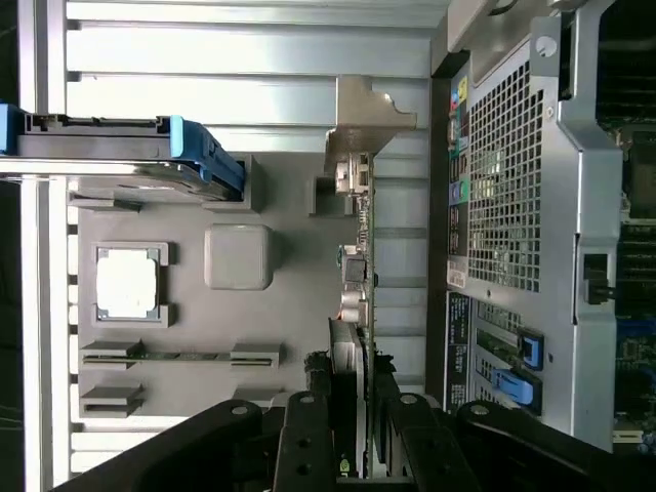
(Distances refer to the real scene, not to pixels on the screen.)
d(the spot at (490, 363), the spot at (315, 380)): 7.4 inches
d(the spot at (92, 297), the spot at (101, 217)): 2.4 inches
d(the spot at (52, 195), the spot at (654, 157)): 18.3 inches
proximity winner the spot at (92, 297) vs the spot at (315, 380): The spot at (315, 380)
